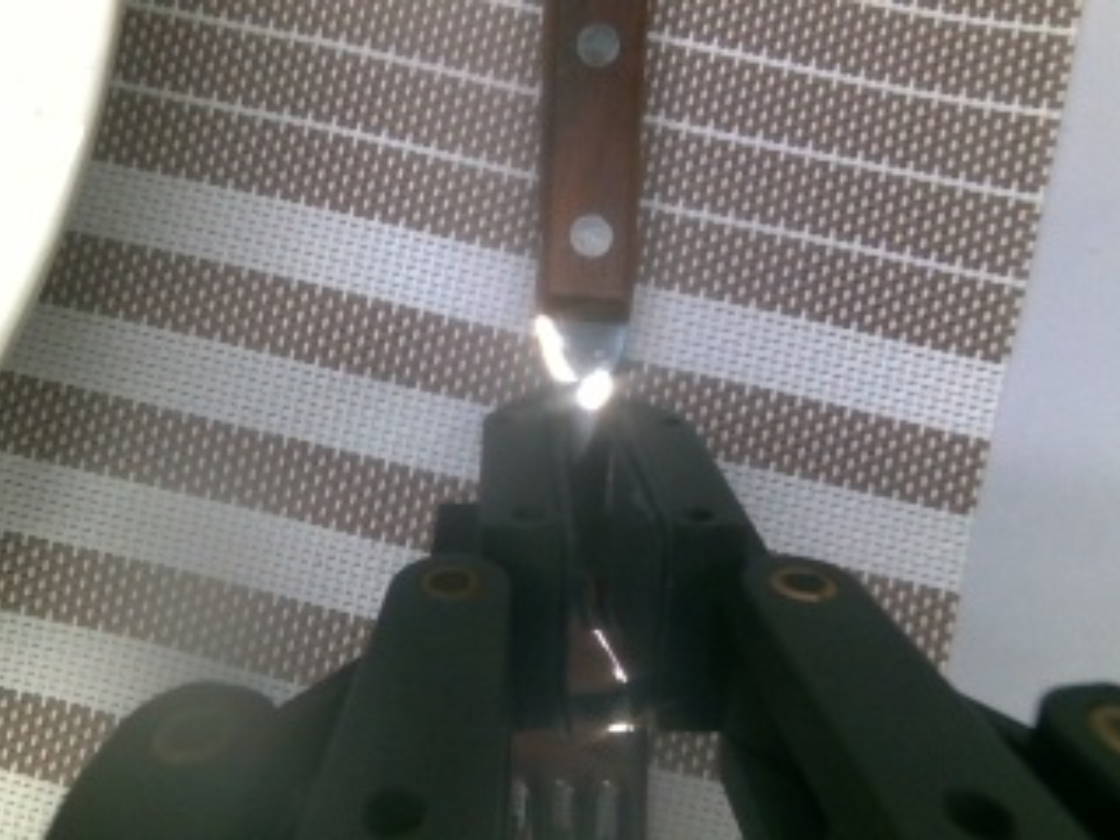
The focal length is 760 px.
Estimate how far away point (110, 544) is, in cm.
11.0
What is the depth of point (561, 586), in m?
0.073
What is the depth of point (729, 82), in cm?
11.2
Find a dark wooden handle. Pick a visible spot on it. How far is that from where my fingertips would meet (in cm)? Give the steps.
Where the fingertips would meet: pixel (573, 463), depth ~ 11.2 cm
Dark wooden handle: pixel (600, 225), depth ~ 9.0 cm
Ahead = object depth - fingertip depth = 9.0 - 11.2 = -2.2 cm
Right of the fingertips ~ 0.1 cm
Down from the fingertips ~ -2.9 cm
Distance = sqrt(ahead**2 + right**2 + down**2) = sqrt((-2.2)**2 + 0.1**2 + (-2.9)**2) = 3.6 cm
